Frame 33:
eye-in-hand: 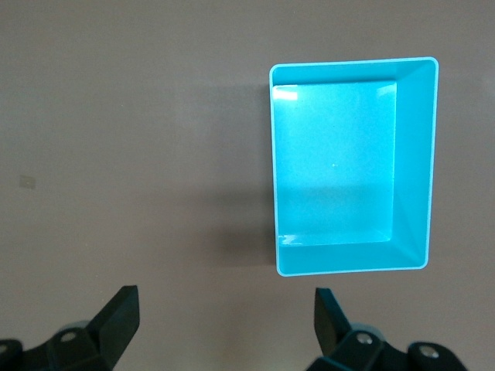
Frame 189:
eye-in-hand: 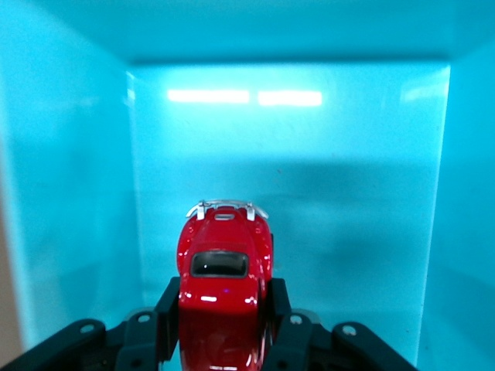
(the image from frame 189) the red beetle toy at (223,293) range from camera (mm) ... 116
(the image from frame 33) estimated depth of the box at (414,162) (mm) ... 488
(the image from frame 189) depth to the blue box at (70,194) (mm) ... 163
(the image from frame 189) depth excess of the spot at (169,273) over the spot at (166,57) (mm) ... 37
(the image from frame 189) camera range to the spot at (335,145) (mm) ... 211
